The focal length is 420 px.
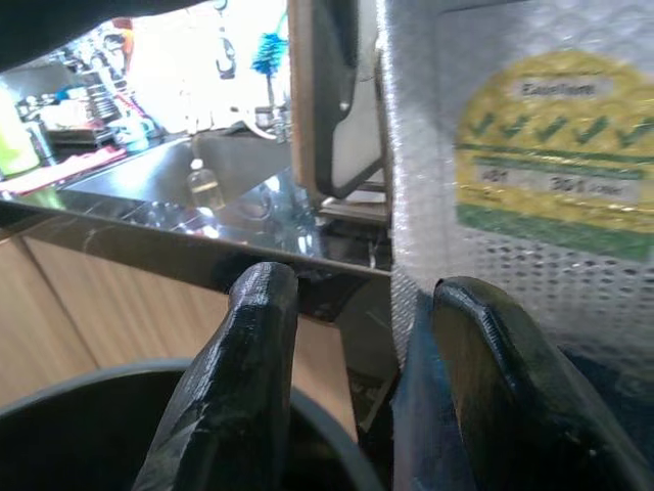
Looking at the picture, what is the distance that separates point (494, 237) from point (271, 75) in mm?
708

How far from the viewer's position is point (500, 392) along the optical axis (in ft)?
0.220

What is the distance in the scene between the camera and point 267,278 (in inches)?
3.54

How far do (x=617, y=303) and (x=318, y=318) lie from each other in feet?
1.092

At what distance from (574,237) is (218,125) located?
0.982m

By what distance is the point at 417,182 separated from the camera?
215 mm

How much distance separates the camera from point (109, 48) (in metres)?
1.031

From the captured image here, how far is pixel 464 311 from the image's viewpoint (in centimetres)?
8.3

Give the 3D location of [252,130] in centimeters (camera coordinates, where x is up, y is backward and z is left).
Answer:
(25.2, -93.1, 17.5)

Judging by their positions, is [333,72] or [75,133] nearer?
[333,72]

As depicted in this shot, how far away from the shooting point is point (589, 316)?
205 mm

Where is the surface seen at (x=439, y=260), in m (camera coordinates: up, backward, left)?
(-0.010, -0.241, -0.063)

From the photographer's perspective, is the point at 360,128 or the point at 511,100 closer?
the point at 511,100

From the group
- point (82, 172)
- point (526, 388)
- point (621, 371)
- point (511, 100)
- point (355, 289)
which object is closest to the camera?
point (526, 388)

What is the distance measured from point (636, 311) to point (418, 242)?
0.108m

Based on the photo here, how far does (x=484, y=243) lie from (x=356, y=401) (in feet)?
1.316

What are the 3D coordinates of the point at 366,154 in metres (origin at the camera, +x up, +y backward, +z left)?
(0.087, -0.409, -0.034)

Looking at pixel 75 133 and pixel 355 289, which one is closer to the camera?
pixel 355 289

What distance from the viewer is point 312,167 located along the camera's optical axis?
37.4 centimetres

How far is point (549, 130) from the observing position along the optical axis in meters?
0.161

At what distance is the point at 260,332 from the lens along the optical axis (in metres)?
0.070

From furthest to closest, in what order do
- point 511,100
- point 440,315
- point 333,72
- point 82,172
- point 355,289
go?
point 82,172 > point 355,289 > point 333,72 > point 511,100 > point 440,315

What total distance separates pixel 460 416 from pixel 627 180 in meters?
0.122
